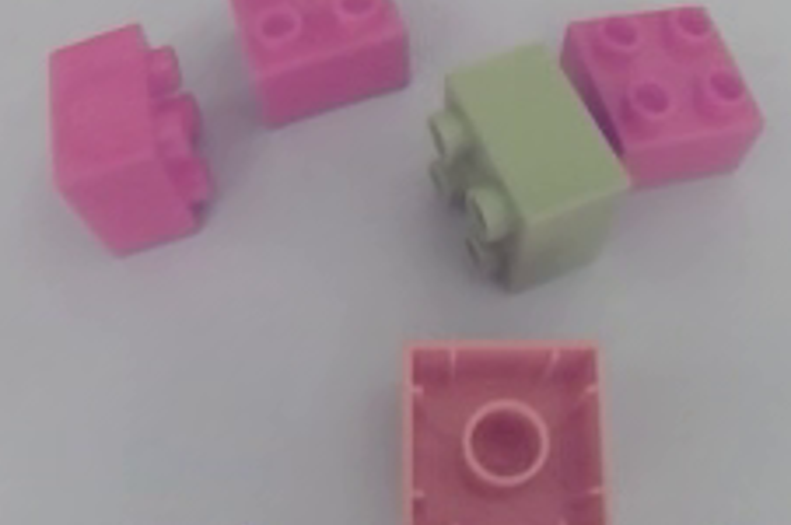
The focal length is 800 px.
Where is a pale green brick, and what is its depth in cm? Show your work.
Location: (533, 169)
Edge pixels: (462, 199), (592, 123)
Apparent span = sqrt((592 - 462)^2 + (199 - 123)^2) = 151 px
Actual span ≈ 2.5 cm
Distance = focal length * actual span / apparent span = 800 * 2.5 / 151 = 13.2 cm
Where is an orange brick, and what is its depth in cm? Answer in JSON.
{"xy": [509, 446], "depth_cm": 12.4}
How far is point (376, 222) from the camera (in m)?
0.153
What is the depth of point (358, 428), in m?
0.142
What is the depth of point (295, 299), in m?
0.148
